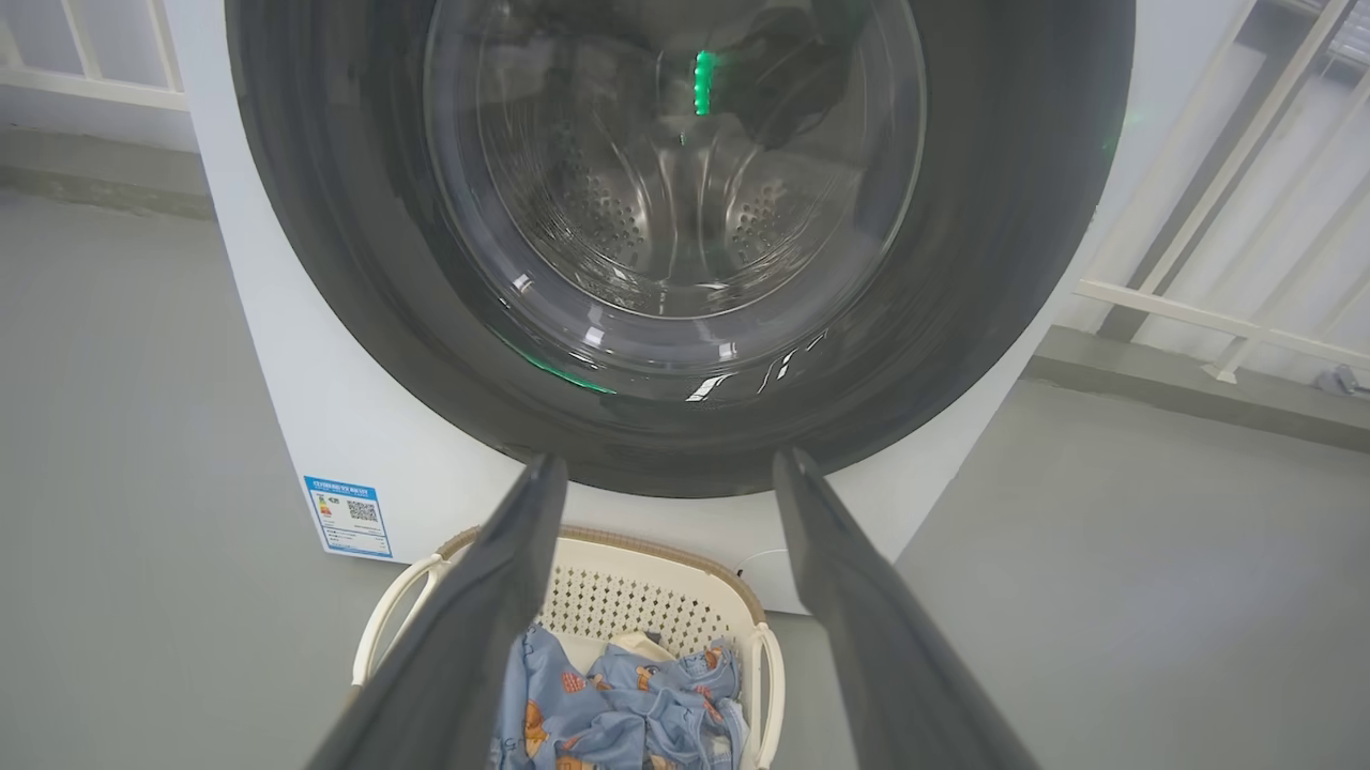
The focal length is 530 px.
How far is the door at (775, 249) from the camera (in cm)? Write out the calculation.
Real span ≈ 46.1 cm
Edge pixels: (293, 249), (1075, 249)
Span in pixels = 1075 - 293 = 782 px
Depth = focal length × real span / span in pixels = 530 × 46.1 / 782 = 31.2 cm
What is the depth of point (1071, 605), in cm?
68.9
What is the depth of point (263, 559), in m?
0.540
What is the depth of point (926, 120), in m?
0.304
